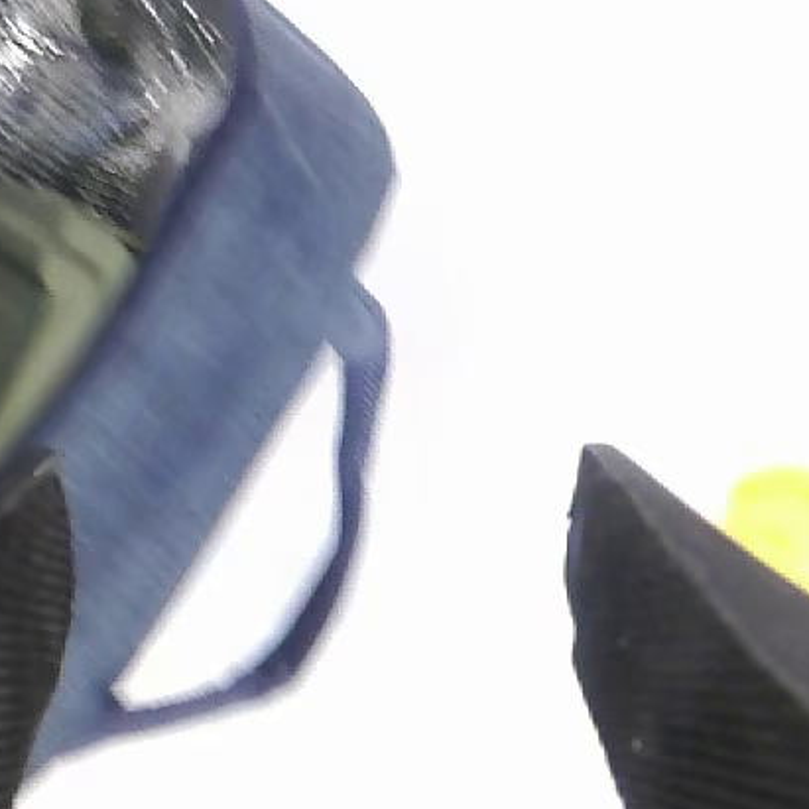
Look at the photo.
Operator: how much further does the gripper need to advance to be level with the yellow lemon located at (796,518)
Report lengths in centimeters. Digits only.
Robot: 16.3
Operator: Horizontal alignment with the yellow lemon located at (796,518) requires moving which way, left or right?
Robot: right
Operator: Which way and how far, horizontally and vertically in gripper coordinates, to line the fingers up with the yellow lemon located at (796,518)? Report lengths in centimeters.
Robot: right 16.4 / down 12.4
